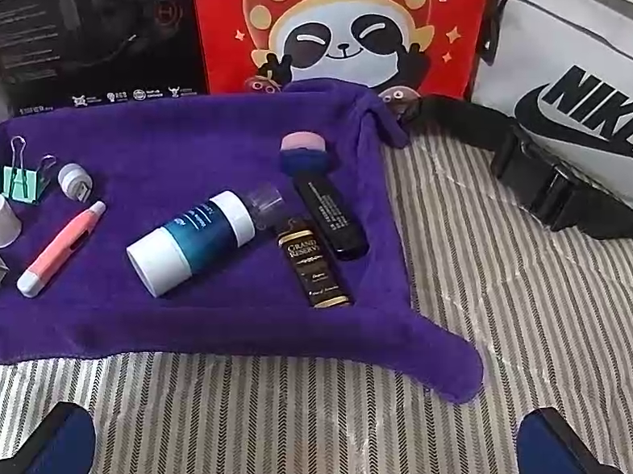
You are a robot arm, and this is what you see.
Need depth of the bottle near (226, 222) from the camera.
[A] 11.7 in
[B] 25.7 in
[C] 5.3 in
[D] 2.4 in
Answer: A
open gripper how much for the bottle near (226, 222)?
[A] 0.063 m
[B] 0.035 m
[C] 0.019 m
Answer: B
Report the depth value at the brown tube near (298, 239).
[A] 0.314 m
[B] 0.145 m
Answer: A
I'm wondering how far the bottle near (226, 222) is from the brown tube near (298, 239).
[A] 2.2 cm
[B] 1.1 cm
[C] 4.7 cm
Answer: C
